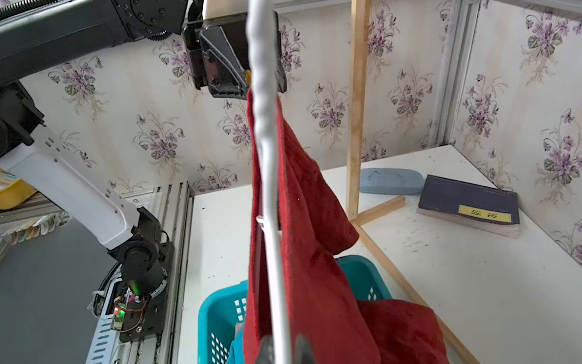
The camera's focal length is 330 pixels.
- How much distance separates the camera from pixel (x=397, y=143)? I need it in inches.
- 37.6 inches
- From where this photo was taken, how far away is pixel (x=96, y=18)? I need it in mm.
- 348 millimetres
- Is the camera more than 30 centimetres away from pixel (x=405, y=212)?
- yep
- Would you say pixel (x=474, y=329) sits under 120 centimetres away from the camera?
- yep
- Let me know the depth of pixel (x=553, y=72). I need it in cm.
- 61.1 centimetres
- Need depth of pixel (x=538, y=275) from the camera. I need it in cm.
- 58.9 centimetres
